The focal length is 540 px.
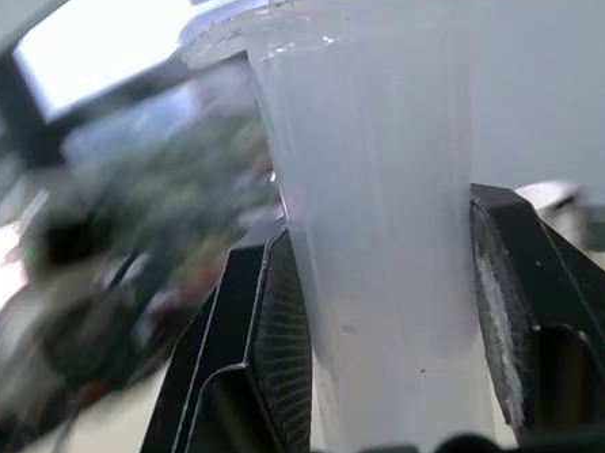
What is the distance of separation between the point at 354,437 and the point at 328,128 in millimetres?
57

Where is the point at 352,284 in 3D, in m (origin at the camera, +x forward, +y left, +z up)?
(0.089, -0.008, -0.010)

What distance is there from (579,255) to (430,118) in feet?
0.093

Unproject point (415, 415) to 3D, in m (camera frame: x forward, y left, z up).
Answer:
(0.096, -0.020, -0.034)

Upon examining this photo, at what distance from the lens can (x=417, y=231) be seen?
3.31 inches

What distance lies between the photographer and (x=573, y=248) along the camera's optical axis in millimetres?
70

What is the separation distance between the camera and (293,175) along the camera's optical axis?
8.5 cm

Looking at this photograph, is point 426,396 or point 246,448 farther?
point 426,396

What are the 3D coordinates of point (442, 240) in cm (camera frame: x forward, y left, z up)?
(8.5, -2.3, -0.2)

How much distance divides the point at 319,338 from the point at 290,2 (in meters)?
0.057

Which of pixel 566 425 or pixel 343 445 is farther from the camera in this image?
pixel 343 445

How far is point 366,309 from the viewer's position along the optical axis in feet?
0.296

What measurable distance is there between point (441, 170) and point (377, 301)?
0.079ft

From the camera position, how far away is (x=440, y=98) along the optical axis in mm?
78

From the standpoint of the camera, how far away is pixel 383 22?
0.073 meters

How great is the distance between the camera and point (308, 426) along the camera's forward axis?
8.4cm

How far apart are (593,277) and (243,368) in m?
0.045

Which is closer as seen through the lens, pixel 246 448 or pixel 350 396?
pixel 246 448

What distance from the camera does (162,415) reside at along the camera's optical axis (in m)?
0.063

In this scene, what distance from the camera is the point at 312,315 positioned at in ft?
0.316
